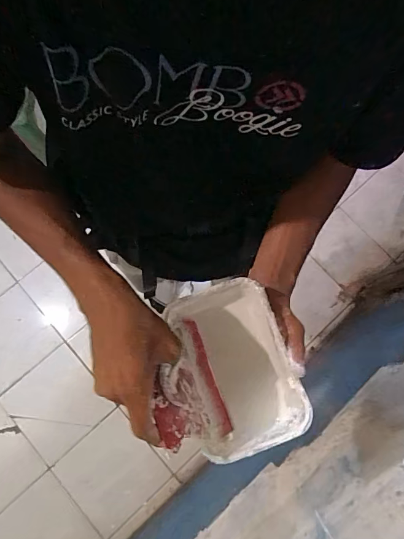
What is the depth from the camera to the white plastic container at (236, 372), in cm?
43.1
